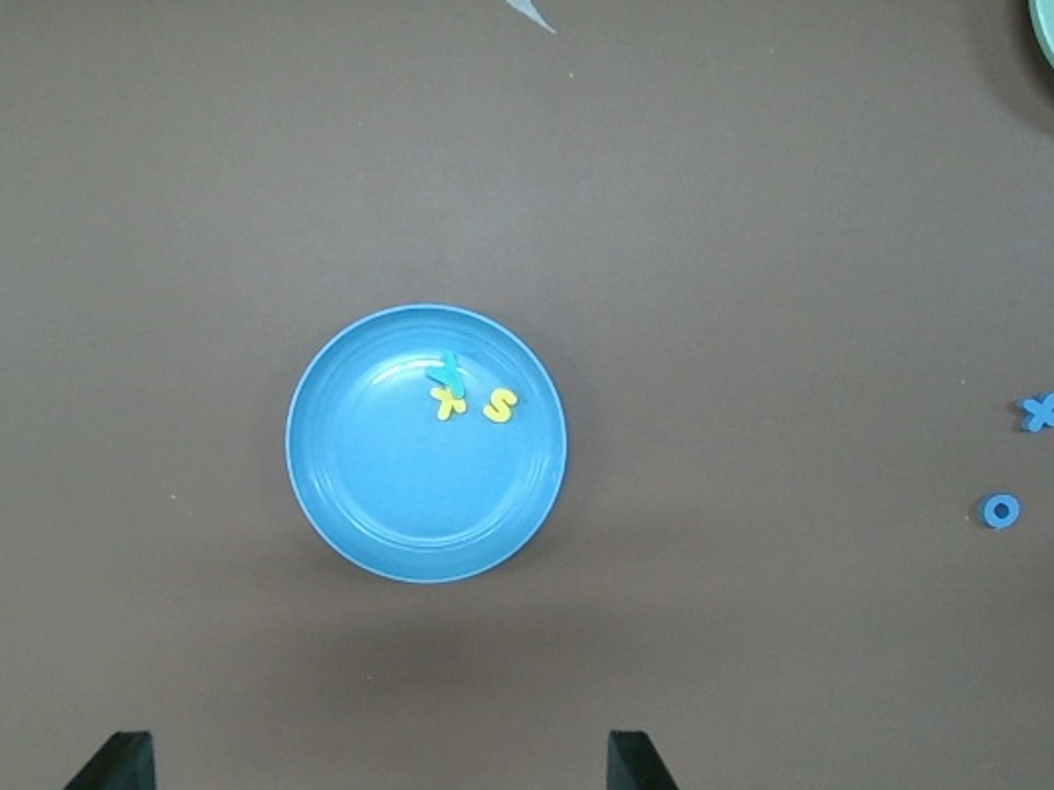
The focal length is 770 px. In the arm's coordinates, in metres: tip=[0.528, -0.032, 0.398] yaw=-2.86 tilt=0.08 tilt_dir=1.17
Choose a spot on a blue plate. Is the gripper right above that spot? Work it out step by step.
Blue plate: pixel (422, 497)
Where the gripper would land: (446, 460)
Error right in the picture ≈ -0.017 m
Error up in the picture ≈ -0.027 m
Picture right, in the arm's axes = (cos(yaw), sin(yaw)) = (cos(-2.86), sin(-2.86)) = (-0.961, -0.278)
Picture up, in the arm's axes = (-sin(yaw), cos(yaw)) = (0.278, -0.961)
Move = error right × picture right + error up × picture up = -0.017 × (-0.961, -0.278) + (-0.027) × (0.278, -0.961) = (0.009, 0.031) m
Goal = tip + move = (0.528, -0.032) + (0.009, 0.031) = (0.537, -0.001) m
Length of the move = √(0.009² + 0.031²) = 0.032 m
Lined up (within 0.02 m)? 0.032 ≥ 0.02, so no
